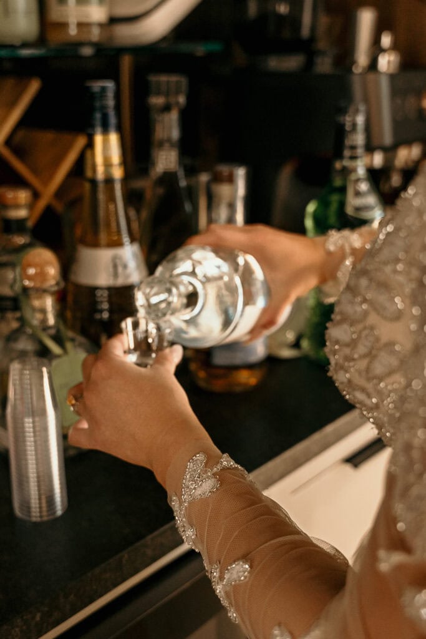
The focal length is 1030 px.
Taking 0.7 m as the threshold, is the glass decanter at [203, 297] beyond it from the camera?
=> Yes.
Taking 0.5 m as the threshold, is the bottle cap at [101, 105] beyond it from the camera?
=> Yes.
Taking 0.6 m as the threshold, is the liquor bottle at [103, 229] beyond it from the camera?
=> Yes.
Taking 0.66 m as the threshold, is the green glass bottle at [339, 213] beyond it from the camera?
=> Yes.
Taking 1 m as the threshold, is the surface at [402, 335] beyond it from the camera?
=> No.
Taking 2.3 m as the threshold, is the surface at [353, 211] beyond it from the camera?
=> No.
